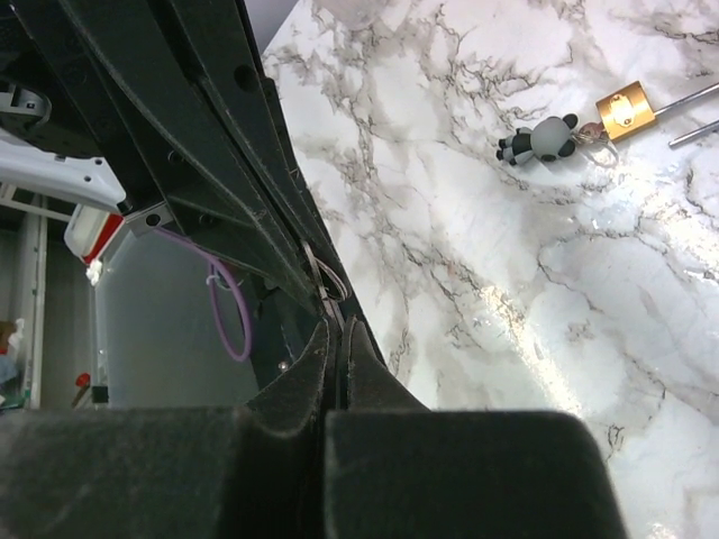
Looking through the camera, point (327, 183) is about 47.0cm away.
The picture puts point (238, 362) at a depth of 50.7cm.
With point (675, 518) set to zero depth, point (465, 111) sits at 14.2cm.
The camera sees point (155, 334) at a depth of 67.3cm.
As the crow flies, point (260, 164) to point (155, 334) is 61.3cm.
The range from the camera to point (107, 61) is 12.5cm.
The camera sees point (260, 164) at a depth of 14.5cm.
